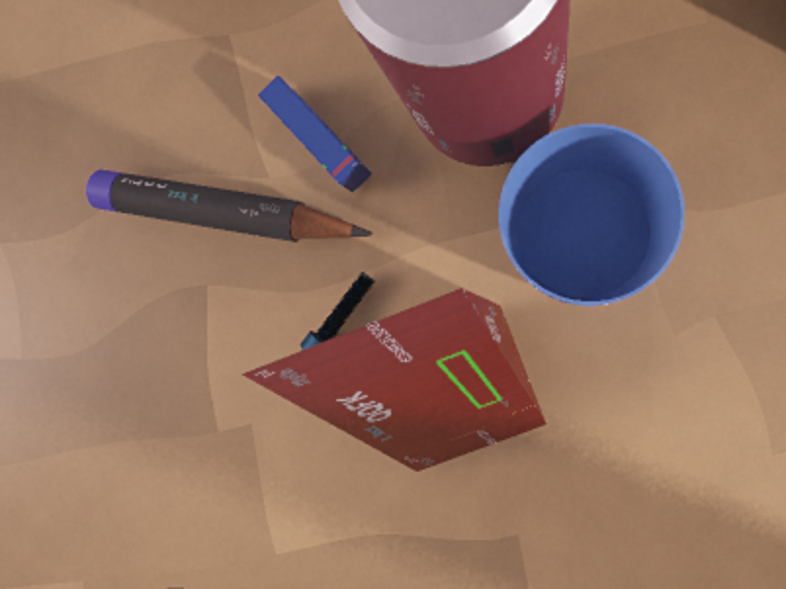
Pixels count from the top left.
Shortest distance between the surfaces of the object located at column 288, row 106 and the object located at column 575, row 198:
0.06 m
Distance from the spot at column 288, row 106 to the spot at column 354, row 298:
0.09 m
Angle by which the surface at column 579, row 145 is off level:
87°
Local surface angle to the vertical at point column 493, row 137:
0°
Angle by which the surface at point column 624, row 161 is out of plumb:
5°
